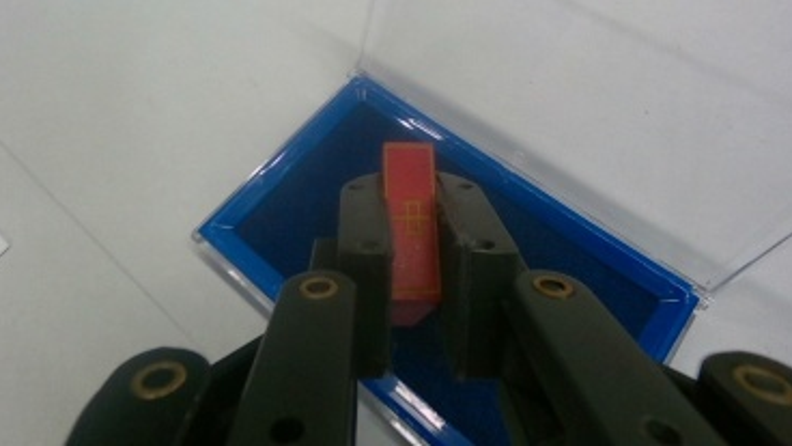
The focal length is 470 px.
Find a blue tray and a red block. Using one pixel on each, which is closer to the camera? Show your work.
Blue tray: at (263, 229), depth ≈ 15.3 cm
Red block: at (407, 171), depth ≈ 10.1 cm
Comparison: 10.1 < 15.3
Answer: red block
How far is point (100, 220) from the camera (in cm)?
17.6
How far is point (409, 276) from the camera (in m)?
0.090
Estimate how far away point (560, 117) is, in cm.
18.3
